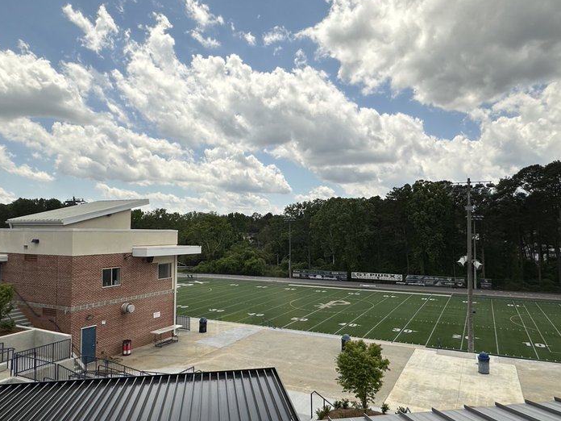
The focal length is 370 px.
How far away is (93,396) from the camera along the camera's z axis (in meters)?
9.44

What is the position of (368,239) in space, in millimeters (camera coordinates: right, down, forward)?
(13995, 4503, 57065)

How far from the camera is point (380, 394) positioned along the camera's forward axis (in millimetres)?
13662

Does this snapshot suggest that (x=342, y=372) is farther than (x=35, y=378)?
No

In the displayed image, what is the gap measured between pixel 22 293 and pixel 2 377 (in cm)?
615

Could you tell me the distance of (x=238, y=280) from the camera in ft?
173

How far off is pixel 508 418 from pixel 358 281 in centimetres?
4879

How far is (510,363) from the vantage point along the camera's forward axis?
16888mm

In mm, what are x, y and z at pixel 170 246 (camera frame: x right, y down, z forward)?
(-6108, 2060, 21781)

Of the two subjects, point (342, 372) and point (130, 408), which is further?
point (342, 372)

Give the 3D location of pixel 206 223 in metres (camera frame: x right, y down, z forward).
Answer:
(-14.79, 2.84, 78.83)

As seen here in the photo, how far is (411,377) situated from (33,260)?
17.8 meters

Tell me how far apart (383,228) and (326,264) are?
11831 mm

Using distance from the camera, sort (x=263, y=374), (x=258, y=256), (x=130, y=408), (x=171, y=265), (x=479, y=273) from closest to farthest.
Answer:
(x=130, y=408), (x=263, y=374), (x=171, y=265), (x=479, y=273), (x=258, y=256)

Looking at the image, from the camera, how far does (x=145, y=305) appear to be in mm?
20609

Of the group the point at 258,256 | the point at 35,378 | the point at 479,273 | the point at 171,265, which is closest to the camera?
the point at 35,378

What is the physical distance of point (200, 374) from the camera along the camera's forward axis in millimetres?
10978

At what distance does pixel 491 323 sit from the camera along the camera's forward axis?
2600cm

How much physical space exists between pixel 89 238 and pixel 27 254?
3.40 metres

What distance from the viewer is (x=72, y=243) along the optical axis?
17.1 metres

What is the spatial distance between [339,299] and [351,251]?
21357 millimetres

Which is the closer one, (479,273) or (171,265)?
(171,265)

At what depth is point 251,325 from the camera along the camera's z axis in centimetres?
2532
